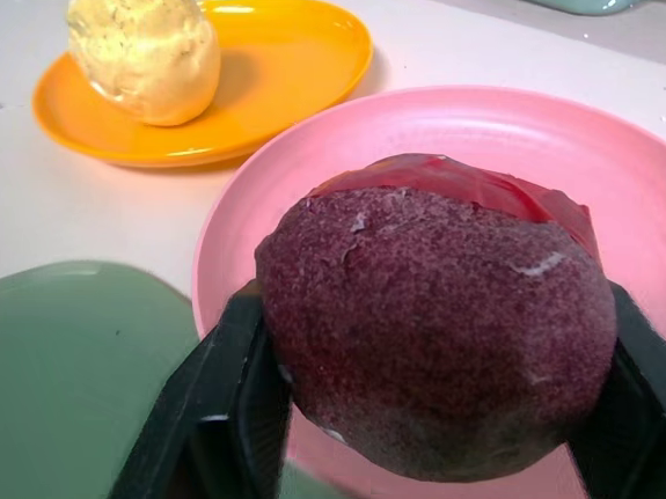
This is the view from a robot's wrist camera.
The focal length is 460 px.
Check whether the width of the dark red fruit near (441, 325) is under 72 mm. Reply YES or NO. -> YES.
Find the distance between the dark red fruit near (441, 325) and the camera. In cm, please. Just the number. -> 5.8
